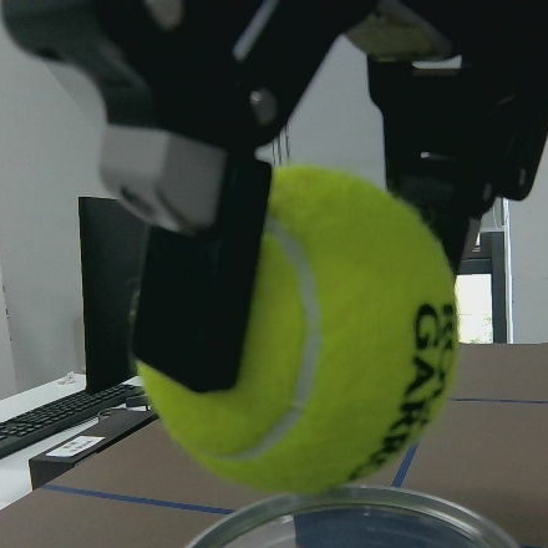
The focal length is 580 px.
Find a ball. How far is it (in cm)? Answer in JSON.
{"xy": [350, 358], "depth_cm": 9.9}
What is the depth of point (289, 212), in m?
0.100
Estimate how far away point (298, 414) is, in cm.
10.0
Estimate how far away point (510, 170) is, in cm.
16.0
